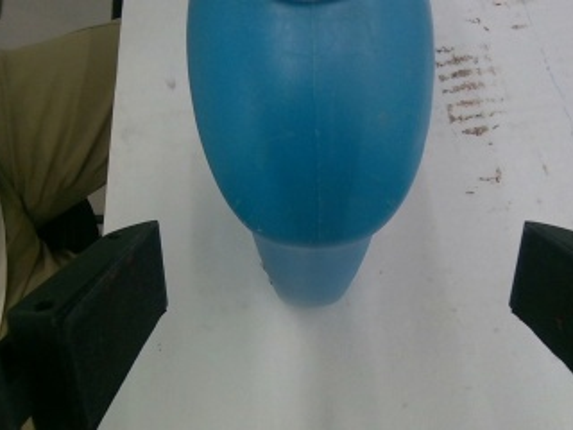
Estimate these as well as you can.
depth at the spot at pixel 47,52 = 39.2 cm.
the spot at pixel 192,212 distance from lens = 24.0 cm.
spatial distance the spot at pixel 72,70 to the spot at pixel 475,56 = 36.7 cm.
distance from camera to the spot at pixel 478,97 = 25.5 cm.
further back: the spot at pixel 133,389 or the spot at pixel 475,56 = The spot at pixel 475,56.
camera range to the spot at pixel 72,70 = 39.0 cm.
